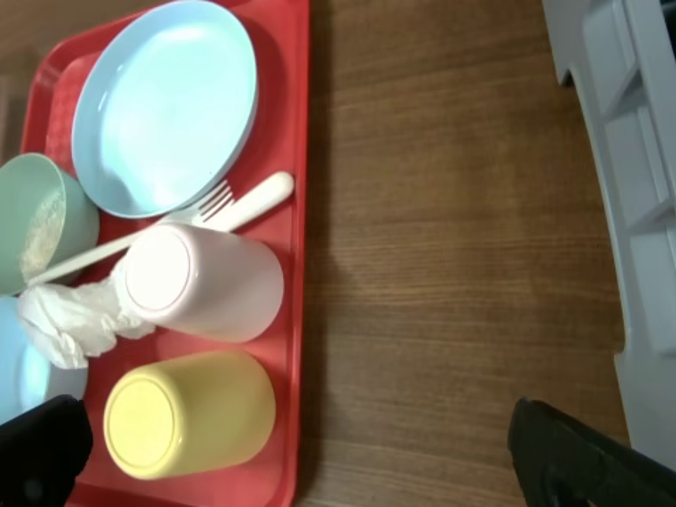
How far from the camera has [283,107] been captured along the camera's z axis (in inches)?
13.19

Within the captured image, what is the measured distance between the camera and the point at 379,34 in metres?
0.32

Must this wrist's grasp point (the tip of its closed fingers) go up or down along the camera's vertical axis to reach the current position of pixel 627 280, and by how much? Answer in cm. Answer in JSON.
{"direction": "up", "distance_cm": 2.3}

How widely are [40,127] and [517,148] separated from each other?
42.8 centimetres

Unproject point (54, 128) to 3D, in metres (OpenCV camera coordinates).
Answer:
(-0.278, -0.122, 0.422)

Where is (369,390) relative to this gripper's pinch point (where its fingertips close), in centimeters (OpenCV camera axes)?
(2.7, 4.8, 18.4)

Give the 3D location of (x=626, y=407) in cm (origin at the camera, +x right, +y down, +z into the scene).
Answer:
(14.0, 7.5, 23.4)

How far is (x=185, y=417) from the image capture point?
222mm

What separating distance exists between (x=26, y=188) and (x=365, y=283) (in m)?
0.32

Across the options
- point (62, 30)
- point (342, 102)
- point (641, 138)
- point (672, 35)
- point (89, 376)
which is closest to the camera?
point (641, 138)

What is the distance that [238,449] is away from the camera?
26.3 cm

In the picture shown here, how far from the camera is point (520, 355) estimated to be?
0.26 meters

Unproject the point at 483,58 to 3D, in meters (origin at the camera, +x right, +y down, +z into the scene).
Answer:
(0.091, -0.123, 0.295)

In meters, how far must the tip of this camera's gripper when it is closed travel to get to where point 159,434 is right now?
0.16

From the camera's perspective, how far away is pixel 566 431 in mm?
80

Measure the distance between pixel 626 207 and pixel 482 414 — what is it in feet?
0.42

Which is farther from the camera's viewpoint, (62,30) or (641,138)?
(62,30)

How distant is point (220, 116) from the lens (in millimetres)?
351

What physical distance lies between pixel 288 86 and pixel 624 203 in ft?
0.76

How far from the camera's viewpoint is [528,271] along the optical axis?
26.3cm

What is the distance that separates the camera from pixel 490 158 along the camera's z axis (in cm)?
28.2

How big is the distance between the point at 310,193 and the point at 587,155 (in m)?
0.17

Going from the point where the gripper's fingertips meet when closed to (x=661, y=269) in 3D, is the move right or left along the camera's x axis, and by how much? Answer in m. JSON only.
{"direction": "right", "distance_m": 0.135}

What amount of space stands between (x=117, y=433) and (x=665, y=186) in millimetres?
269

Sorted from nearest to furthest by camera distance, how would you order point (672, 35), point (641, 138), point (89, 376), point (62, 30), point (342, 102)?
point (641, 138)
point (672, 35)
point (342, 102)
point (89, 376)
point (62, 30)

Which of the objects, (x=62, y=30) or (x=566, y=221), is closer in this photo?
(x=566, y=221)

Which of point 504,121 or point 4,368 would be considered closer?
point 504,121
